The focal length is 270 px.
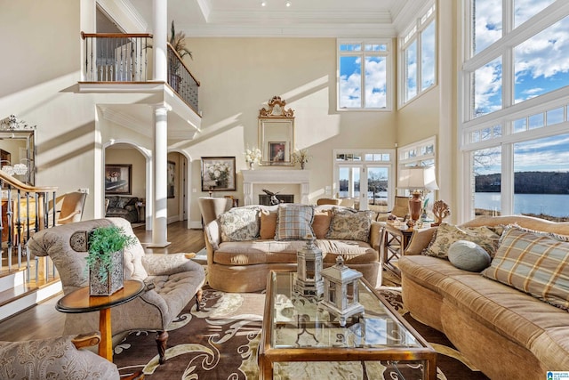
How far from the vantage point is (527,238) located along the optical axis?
204 cm

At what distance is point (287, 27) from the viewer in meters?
7.69

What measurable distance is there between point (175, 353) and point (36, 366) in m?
1.13

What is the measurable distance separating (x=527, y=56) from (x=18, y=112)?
8630 millimetres

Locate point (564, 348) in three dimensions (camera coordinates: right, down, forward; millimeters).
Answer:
(1324, 747, 1263)

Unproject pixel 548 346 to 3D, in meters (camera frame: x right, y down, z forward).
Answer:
(1.30, 0.77, 1.32)

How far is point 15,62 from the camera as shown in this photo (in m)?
5.16

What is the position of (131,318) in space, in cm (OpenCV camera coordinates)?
(-103, 86, 180)

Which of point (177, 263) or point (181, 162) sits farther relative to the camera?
point (181, 162)

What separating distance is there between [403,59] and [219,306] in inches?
309

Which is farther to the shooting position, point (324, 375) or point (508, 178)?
point (508, 178)

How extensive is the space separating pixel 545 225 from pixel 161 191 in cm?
543

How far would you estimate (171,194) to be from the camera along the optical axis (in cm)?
916

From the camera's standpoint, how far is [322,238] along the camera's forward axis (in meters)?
3.61

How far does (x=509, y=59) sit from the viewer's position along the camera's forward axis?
397 centimetres

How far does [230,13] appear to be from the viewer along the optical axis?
7500 millimetres

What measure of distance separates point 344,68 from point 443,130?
12.8 feet

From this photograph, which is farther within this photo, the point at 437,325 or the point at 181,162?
the point at 181,162

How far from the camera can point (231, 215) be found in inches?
141

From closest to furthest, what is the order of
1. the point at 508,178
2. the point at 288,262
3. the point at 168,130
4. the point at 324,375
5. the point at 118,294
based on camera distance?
1. the point at 118,294
2. the point at 324,375
3. the point at 288,262
4. the point at 508,178
5. the point at 168,130

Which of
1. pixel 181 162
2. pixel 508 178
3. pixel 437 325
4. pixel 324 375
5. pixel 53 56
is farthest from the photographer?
pixel 181 162

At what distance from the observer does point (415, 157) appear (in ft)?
21.8

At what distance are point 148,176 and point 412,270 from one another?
270 inches
